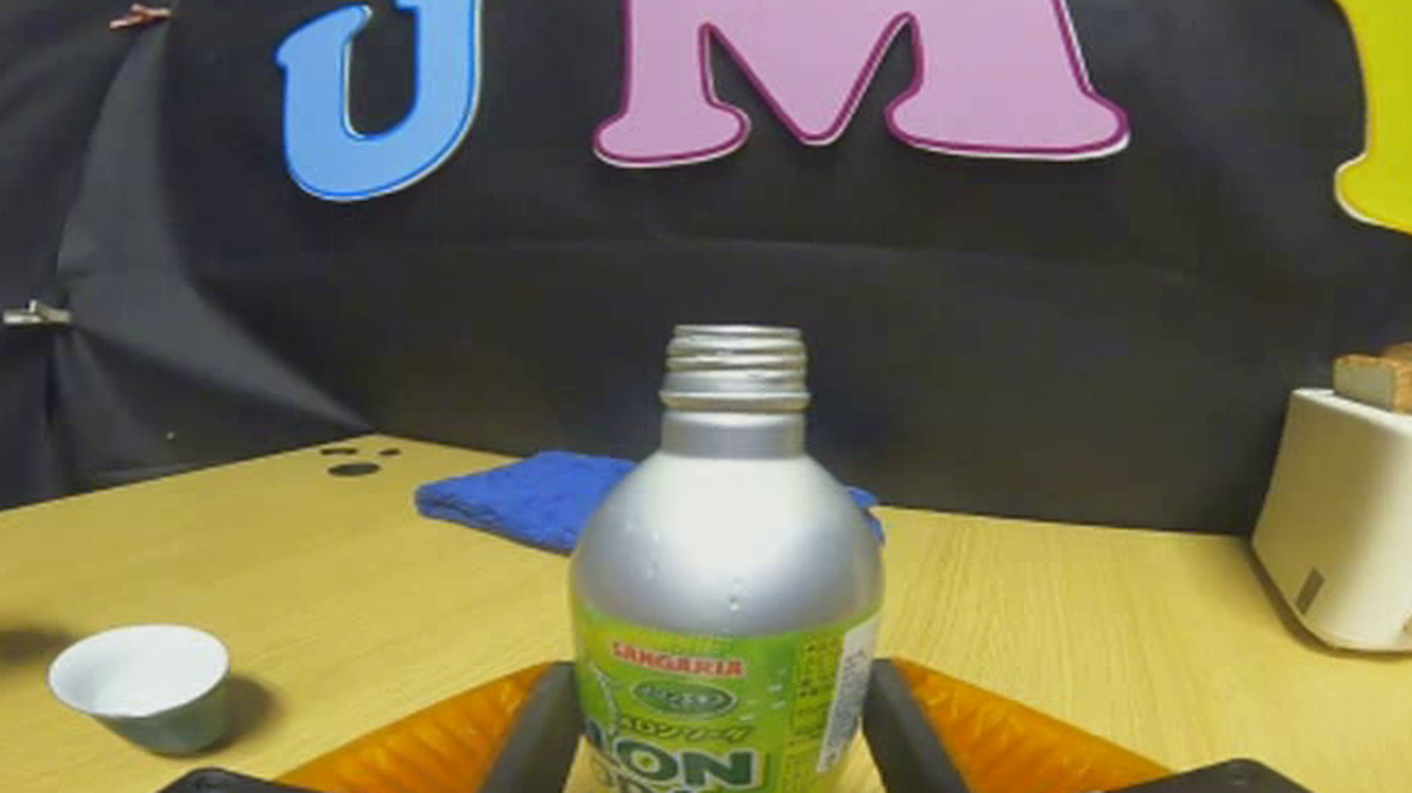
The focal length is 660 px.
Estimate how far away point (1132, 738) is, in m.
0.203
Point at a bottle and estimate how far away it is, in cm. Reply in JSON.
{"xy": [727, 645], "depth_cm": 10.9}
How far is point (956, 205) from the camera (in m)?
0.378
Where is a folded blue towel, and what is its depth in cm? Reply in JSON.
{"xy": [531, 494], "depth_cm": 45.6}
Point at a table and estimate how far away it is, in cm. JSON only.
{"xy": [1124, 645], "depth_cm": 27.5}
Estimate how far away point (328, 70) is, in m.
0.457
